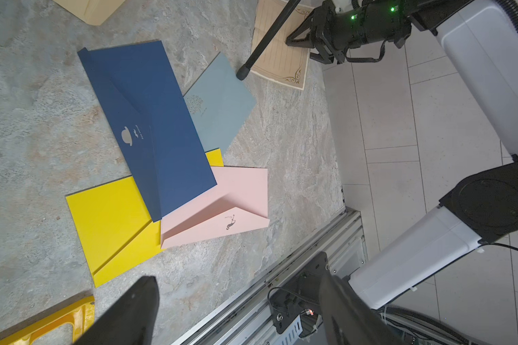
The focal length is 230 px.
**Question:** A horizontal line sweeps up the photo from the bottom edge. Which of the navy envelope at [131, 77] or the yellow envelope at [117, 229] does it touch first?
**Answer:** the yellow envelope

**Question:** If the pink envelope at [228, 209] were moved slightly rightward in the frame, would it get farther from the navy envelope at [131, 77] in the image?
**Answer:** yes

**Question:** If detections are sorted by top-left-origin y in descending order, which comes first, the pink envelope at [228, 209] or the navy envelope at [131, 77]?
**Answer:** the pink envelope

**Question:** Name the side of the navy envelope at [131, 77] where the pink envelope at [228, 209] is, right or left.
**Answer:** right

